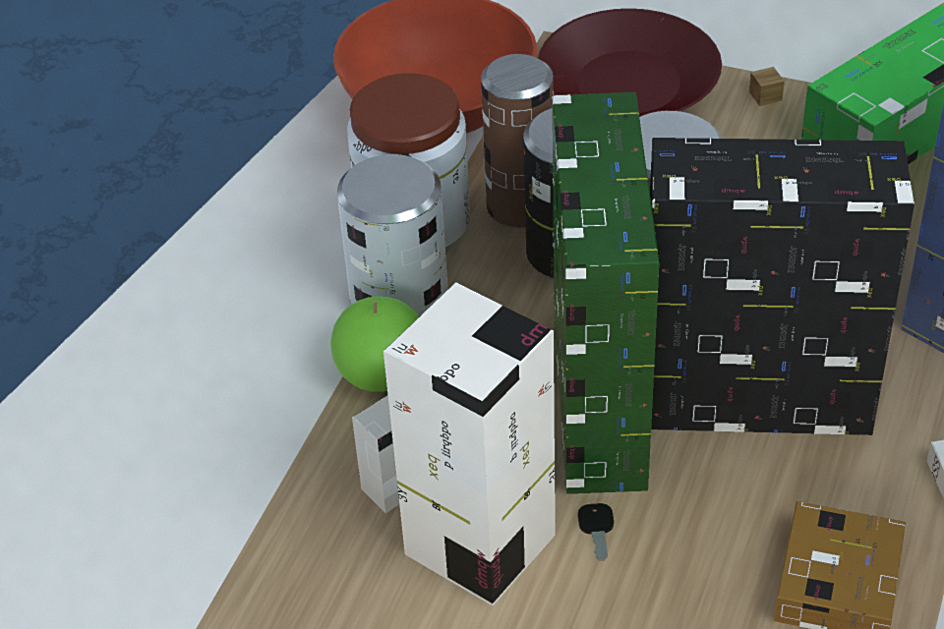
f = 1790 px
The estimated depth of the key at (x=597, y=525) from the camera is 46.5 inches.
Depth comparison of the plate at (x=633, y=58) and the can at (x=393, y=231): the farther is the plate.
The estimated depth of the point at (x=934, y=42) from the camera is 56.2 inches.
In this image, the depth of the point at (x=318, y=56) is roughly 112.3 inches.
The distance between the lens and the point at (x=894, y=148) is 44.0 inches.
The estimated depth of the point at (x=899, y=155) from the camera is 43.8 inches.
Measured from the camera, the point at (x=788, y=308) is 45.3 inches away.
